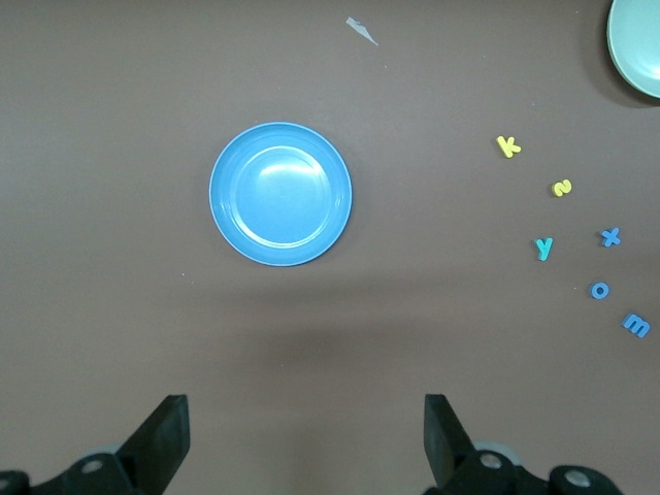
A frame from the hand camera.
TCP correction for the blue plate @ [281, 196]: Left 6.5cm, up 10.5cm.
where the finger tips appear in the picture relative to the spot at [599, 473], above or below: Above.
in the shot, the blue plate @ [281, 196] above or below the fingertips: Above.
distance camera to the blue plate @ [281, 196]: 57.2cm.
